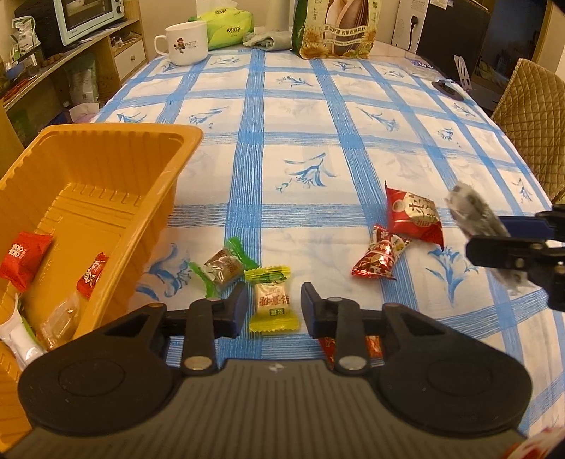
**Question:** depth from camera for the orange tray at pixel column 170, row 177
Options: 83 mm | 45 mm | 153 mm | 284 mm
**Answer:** 153 mm

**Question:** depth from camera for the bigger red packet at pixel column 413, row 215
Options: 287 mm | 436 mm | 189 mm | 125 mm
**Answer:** 189 mm

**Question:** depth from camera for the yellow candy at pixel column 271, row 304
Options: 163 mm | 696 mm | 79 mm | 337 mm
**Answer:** 163 mm

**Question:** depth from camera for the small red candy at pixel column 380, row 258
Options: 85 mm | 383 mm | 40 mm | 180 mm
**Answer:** 180 mm

